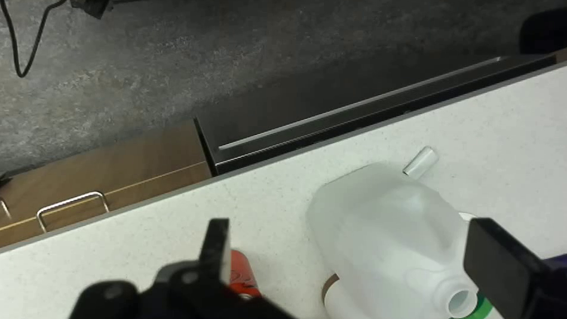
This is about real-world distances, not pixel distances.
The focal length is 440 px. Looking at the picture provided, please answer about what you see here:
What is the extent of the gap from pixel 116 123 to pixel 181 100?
8.98 inches

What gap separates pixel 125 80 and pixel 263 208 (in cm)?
94.8

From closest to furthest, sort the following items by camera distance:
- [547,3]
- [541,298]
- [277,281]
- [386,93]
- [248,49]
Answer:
1. [541,298]
2. [277,281]
3. [386,93]
4. [248,49]
5. [547,3]

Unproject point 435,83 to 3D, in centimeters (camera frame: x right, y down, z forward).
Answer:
(26.8, -13.3, 80.1)

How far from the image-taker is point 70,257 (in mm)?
586

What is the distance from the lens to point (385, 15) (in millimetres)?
1539

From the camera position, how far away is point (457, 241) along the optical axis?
47.6 centimetres

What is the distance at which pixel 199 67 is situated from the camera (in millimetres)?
1440

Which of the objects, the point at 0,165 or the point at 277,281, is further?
the point at 0,165

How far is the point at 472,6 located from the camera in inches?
63.09

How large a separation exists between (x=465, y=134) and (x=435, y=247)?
27.3 cm

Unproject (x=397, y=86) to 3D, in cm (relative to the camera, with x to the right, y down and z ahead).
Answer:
(22.0, -14.1, 87.0)

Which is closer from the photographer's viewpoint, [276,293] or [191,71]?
[276,293]

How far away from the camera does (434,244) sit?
0.473 m

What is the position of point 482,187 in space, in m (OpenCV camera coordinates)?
(0.313, 0.045, 0.710)

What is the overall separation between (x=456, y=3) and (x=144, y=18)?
105.8 cm

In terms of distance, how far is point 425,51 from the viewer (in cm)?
161.8

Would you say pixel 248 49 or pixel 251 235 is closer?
pixel 251 235

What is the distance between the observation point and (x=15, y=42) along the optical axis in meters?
1.168

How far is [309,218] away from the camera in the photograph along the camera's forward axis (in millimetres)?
643

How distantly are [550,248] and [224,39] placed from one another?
1076 mm

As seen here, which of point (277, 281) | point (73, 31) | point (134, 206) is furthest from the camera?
point (73, 31)

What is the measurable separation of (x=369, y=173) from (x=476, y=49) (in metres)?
1.255
